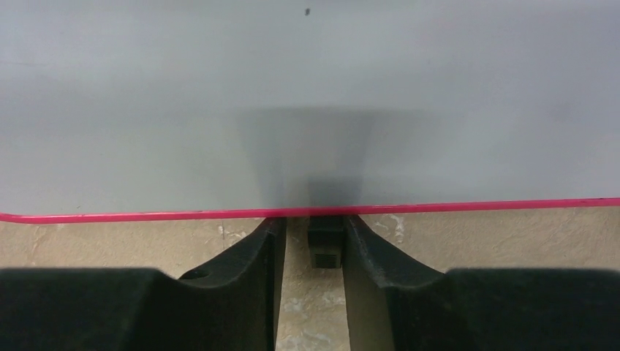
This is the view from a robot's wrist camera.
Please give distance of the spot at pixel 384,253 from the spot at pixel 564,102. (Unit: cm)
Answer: Around 12.7 cm
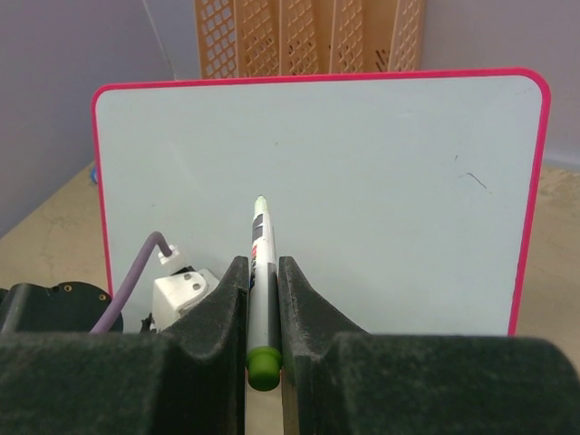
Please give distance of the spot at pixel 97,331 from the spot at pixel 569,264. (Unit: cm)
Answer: Around 51.4 cm
